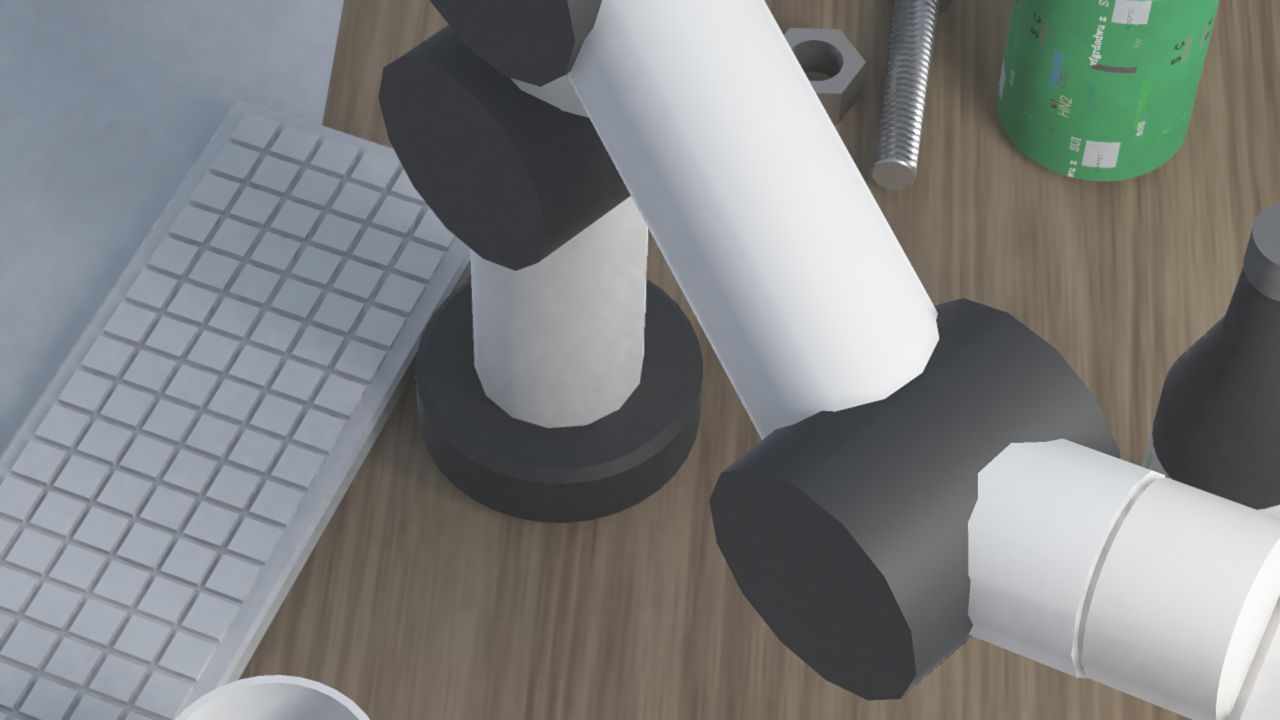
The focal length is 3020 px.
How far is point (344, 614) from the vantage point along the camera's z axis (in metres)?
1.171

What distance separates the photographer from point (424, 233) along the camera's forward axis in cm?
126.6

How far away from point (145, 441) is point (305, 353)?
0.247ft

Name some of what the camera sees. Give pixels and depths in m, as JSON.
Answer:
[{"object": "bolt", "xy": [905, 91], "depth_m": 1.311}]

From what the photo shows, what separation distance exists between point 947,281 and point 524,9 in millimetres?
365

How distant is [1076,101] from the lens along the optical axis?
127.1 cm

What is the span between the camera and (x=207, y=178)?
1.282 metres

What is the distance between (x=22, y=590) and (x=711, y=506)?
0.337 meters

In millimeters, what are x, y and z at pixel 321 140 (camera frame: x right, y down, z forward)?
(-137, -95, 1301)

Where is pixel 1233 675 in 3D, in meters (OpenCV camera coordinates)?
(0.171, 0.091, 0.869)

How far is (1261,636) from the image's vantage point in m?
0.883

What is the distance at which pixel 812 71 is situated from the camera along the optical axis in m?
1.350

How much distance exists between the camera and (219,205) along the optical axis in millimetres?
1273

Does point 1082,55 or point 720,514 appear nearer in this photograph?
point 720,514

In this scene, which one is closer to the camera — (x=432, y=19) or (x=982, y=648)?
(x=982, y=648)

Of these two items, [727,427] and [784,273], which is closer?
[784,273]

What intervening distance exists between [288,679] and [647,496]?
22.5 centimetres

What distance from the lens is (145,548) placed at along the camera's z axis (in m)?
1.168
